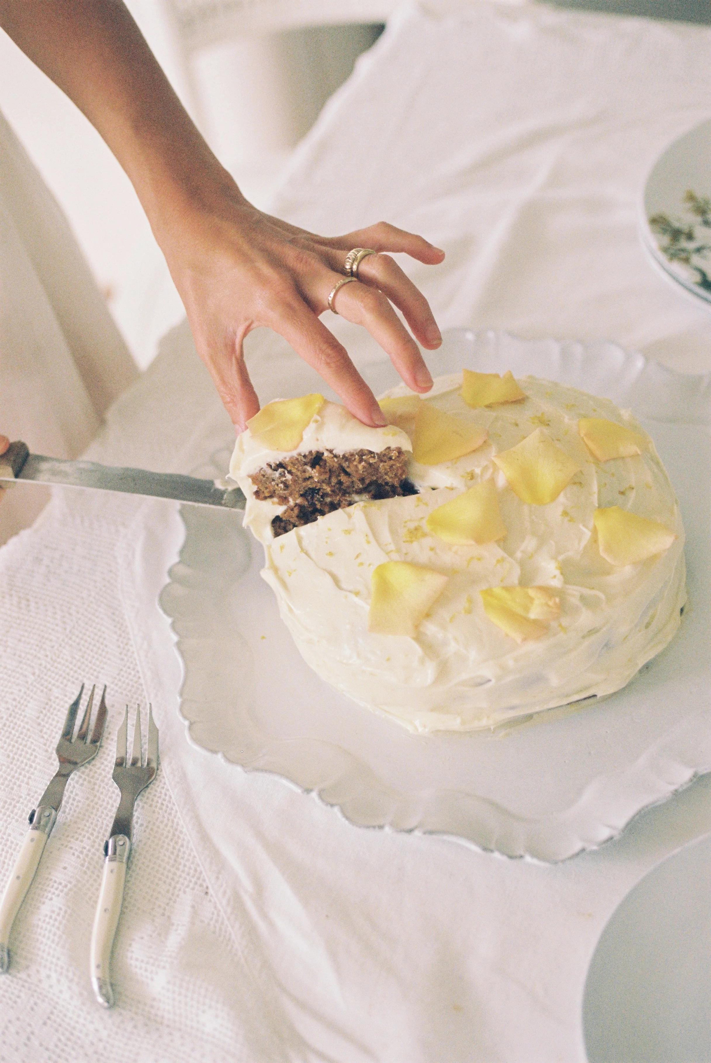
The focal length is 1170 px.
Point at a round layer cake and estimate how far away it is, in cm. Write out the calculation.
Location: (467, 545)
Edge pixels: (247, 513), (683, 580)
Size in pixels = √((683 − 247)² + (580 − 513)²) = 441 px
Real size ≈ 21.6 cm
Depth = focal length × real size ÷ size in pixels = 1170 × 21.6 ÷ 441 = 57.3 cm
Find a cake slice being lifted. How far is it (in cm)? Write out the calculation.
Location: (315, 462)
Edge pixels: (232, 475), (410, 450)
Size in pixels = √((410 − 232)² + (475 − 450)²) = 180 px
Real size ≈ 9.4 cm
Depth = focal length × real size ÷ size in pixels = 1170 × 9.4 ÷ 180 = 61.1 cm
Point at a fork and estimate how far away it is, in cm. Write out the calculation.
Location: (120, 847)
Edge pixels: (99, 1002), (139, 707)
Size in pixels = √((139 − 99)² + (1002 − 707)²) = 298 px
Real size ≈ 14.3 cm
Depth = focal length × real size ÷ size in pixels = 1170 × 14.3 ÷ 298 = 56.1 cm
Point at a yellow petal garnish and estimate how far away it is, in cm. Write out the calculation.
Location: (537, 469)
Edge pixels: (498, 454), (570, 480)
Size in pixels = √((570 − 498)² + (480 − 454)²) = 77 px
Real size ≈ 3.7 cm
Depth = focal length × real size ÷ size in pixels = 1170 × 3.7 ÷ 77 = 56.2 cm
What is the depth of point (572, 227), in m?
0.81
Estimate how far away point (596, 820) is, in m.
0.53
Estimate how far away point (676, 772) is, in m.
0.53
